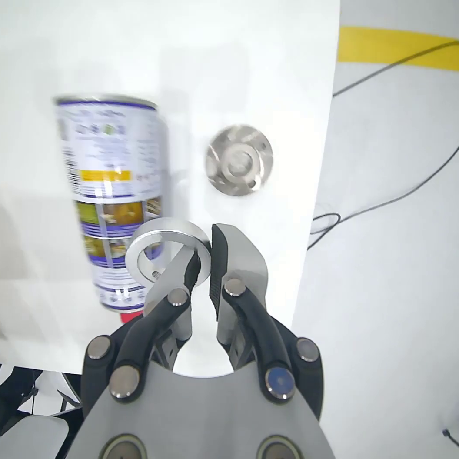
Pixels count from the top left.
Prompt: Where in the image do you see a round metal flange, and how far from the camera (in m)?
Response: column 240, row 159, 0.168 metres

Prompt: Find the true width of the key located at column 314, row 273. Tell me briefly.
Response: I can't tell, because I don't see any key.

